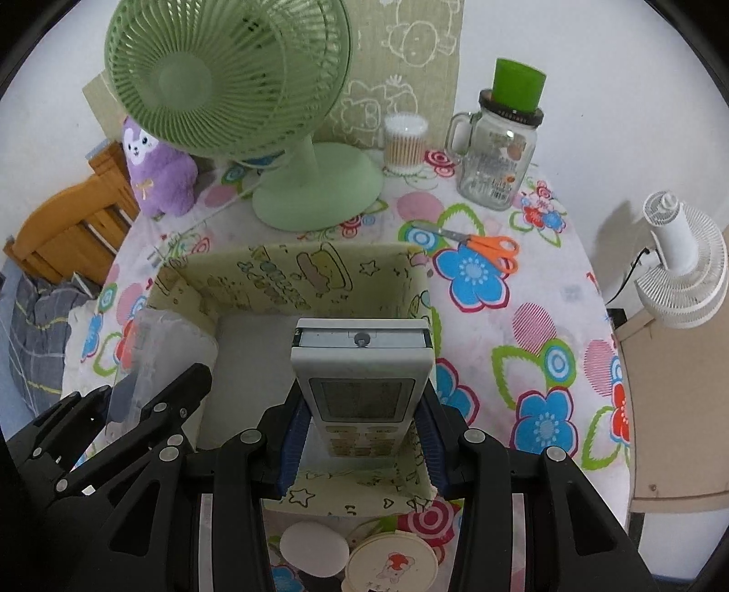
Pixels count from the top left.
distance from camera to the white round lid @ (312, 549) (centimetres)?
Depth: 15.6cm.
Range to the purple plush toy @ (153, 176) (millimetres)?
281mm or so.
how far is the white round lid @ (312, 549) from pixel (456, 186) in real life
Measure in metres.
About 0.425m.
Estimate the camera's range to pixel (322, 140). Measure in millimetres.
Its depth is about 377mm.
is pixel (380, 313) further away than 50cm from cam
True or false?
false
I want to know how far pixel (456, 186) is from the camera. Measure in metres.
Its depth is about 0.332m.
